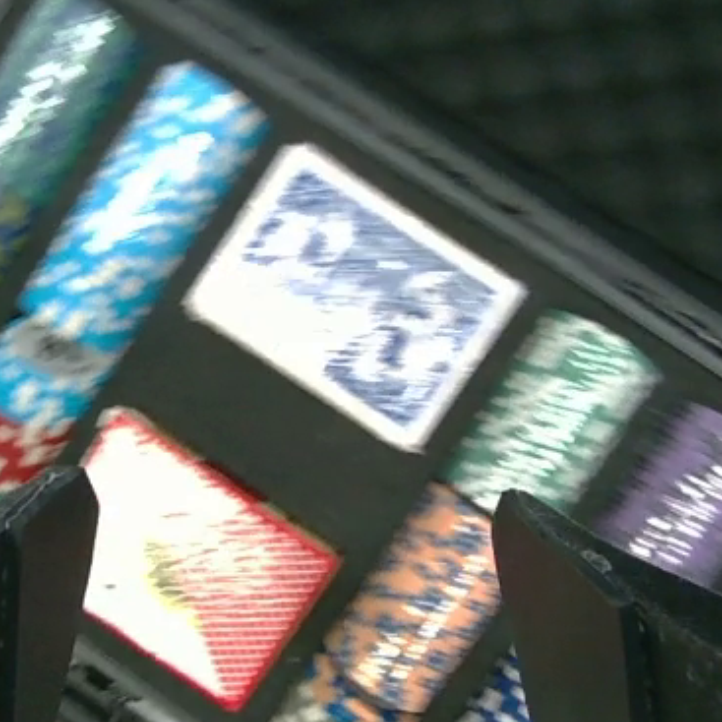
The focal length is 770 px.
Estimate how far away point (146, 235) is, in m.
0.25
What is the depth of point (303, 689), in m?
0.26
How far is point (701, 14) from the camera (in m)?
0.24
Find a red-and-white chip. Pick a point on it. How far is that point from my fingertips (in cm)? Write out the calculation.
Where the fingertips would meet: at (288, 512), depth ~ 14.9 cm
Red-and-white chip: at (201, 573), depth ~ 26.1 cm
Forward = object depth - fingertip depth = 26.1 - 14.9 = 11.2 cm
Right of the fingertips ~ -3.4 cm
Down from the fingertips ~ 3.6 cm
Straight-line distance = sqrt(forward**2 + right**2 + down**2) = sqrt(11.2**2 + (-3.4)**2 + 3.6**2) = 12.2 cm
